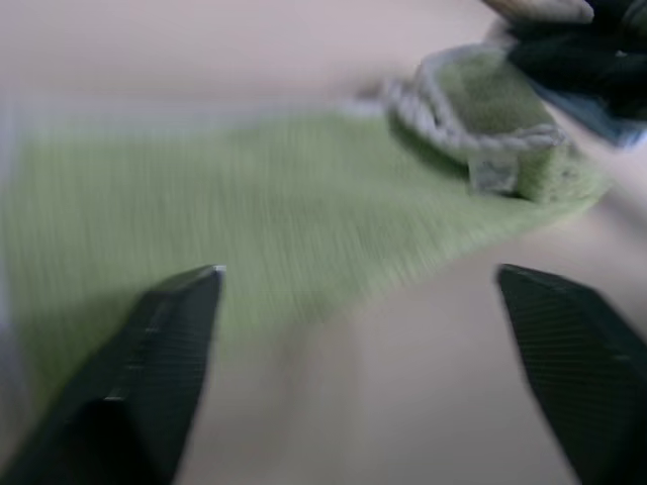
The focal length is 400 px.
Let me know the depth of the point at column 624, row 344. Answer in a sentence.
Its depth is about 6.3 cm.
depth from camera for the point at column 348, row 220
Tell me briefly.
About 16.4 cm.
i need the depth for the point at column 276, row 310
Tell me briefly.
12.7 cm.
The point at column 143, row 268 closer than 6 cm to the lens? True or false?
False
Quick one: depth of the point at column 528, row 236? Answer in a sentence.
The point at column 528, row 236 sits about 21.6 cm away.
Am I right that the point at column 153, row 319 is closer to the camera than the point at column 38, row 182, or not? True or false?
True
